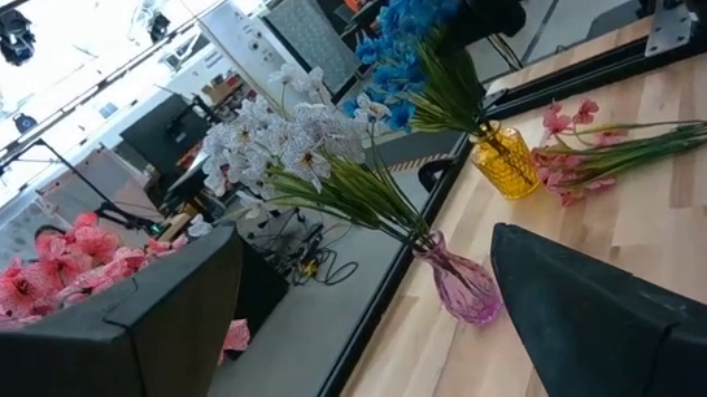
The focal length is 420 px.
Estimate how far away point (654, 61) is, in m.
0.576
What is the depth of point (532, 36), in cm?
325.4
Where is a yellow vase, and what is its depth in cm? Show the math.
Location: (501, 158)
Edges: (486, 134), (529, 192)
Span in pixels = sqrt((529 - 486)**2 + (192 - 134)**2) = 72 px
Real span ~ 9.8 cm
Distance from the camera = focal length * real span / span in pixels = 420 * 9.8 / 72 = 57.2 cm
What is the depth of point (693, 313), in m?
0.062
